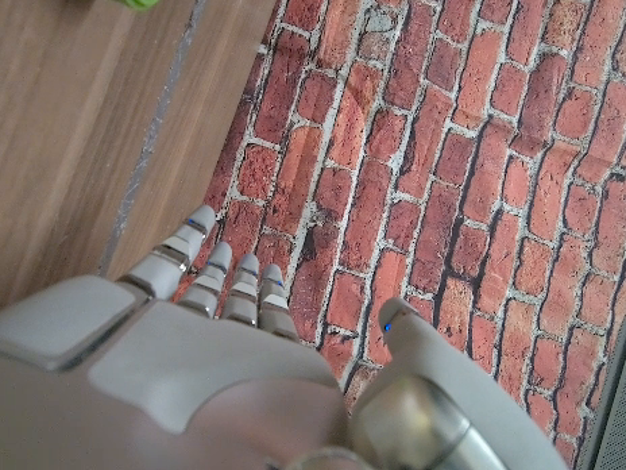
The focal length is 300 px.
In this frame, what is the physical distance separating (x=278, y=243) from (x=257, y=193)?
87 mm

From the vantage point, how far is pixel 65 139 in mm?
144

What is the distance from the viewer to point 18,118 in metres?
0.12

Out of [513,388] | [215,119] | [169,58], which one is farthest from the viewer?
[513,388]

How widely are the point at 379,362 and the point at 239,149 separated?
1.352 ft

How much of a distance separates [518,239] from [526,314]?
13.2 centimetres

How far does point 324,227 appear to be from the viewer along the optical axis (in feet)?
1.74

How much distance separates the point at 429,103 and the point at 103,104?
0.56 meters

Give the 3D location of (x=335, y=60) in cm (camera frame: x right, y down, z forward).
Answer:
(3.5, -28.5, 55.2)

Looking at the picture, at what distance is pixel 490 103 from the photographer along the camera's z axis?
619mm

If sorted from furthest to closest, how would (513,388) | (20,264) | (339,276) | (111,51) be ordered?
(513,388)
(339,276)
(111,51)
(20,264)

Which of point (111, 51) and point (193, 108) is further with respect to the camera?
point (193, 108)

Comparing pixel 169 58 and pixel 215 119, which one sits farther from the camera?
pixel 215 119

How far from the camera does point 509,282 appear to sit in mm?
612

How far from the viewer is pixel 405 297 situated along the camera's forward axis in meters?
0.56

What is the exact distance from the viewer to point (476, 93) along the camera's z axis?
2.009 feet

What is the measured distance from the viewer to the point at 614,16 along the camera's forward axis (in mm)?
655

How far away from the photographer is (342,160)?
547 millimetres

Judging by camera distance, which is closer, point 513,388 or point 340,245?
point 340,245

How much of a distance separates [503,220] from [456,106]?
219 millimetres

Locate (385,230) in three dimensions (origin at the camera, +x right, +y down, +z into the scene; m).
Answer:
(0.126, -0.007, 0.561)

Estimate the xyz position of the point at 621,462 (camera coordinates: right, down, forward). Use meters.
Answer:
(1.056, 0.731, 1.137)

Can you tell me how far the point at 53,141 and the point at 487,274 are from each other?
660 mm
